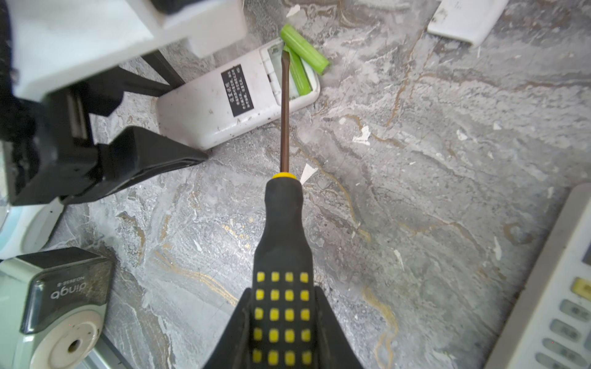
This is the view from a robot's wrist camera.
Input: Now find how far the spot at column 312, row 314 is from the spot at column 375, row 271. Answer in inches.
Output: 3.7
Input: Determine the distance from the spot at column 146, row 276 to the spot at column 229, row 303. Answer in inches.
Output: 3.5
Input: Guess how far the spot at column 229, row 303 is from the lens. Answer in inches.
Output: 6.6
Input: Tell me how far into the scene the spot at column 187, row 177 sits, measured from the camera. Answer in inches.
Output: 7.5
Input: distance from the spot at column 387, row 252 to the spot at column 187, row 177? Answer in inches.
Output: 6.8
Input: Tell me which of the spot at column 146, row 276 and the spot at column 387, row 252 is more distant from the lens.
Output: spot at column 146, row 276
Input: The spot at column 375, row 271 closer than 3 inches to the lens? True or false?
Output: False.
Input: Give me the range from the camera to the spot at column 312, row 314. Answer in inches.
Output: 2.7
